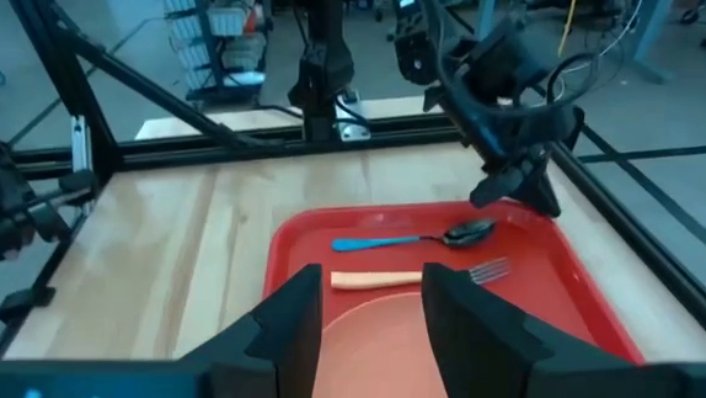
In image coordinates, the gripper lies on the following side of the tray at <547, 286>: left.
With the camera unmoved, the horizontal direction the fork at <491, 270> must move in to be centred is left.
Side of the spoon at <471, 232> the gripper is on (as seen in the image): left
